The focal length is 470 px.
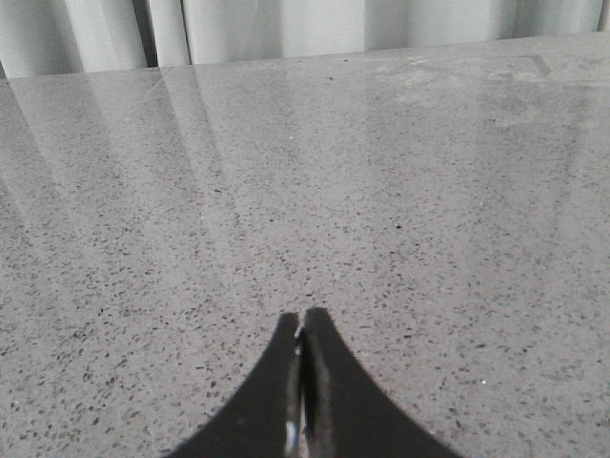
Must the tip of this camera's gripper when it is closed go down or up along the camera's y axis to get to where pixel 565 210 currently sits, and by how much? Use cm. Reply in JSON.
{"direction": "up", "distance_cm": 3.6}

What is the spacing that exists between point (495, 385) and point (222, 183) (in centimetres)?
21.5

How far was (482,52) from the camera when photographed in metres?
0.56

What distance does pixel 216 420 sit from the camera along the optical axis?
0.230 ft

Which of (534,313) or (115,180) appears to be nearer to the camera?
(534,313)

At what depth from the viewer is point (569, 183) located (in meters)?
0.29

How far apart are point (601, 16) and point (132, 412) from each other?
70.3cm

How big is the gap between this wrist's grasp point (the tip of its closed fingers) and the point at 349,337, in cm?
8.3

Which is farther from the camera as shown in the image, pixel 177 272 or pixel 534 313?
pixel 177 272

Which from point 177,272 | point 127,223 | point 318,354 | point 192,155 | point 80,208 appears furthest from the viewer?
point 192,155

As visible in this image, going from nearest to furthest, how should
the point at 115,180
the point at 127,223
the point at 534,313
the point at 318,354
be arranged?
the point at 318,354 < the point at 534,313 < the point at 127,223 < the point at 115,180

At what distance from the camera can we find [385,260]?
23.7 centimetres

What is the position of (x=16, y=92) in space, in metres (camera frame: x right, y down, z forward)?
(-0.347, -0.153, 0.576)

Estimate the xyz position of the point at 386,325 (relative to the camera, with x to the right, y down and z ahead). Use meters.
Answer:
(0.036, 0.046, 0.200)

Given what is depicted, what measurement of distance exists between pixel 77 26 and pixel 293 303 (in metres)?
0.57

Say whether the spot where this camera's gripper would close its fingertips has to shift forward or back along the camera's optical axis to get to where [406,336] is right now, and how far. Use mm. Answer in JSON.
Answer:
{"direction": "forward", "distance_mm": 78}

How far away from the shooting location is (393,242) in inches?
9.85

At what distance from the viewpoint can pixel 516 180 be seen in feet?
0.97

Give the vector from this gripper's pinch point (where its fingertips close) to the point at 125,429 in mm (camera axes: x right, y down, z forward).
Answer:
(-66, 43, 52)

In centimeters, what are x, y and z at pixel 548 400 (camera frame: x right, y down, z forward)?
(8.6, 6.3, 16.5)

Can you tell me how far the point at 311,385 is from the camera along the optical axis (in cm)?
9.2

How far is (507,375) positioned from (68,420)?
6.39 inches

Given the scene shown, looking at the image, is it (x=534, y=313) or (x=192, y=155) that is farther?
(x=192, y=155)

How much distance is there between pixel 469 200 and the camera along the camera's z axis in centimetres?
27.9

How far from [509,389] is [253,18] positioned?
55.9cm

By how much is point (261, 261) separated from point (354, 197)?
0.268 ft

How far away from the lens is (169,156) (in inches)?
14.62
